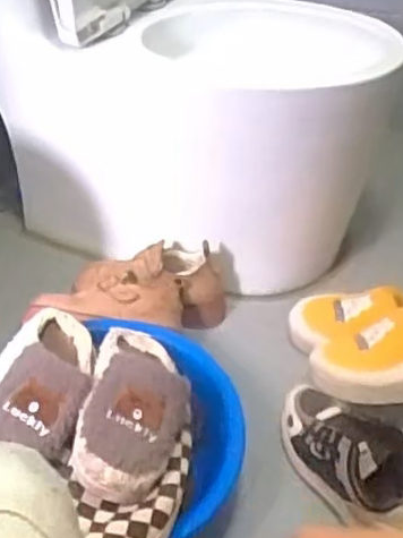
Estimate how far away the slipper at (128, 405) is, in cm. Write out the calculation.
Edges: (145, 334), (93, 504)
Actual span parallel to the image plane ≈ 20.2 cm
Span in the image = √((145 − 93)² + (504 − 334)²) = 178 px
Focal length ≈ 720 px
Depth = focal length × actual span ÷ span in the image = 720 × 20.2 ÷ 178 = 81.7 cm
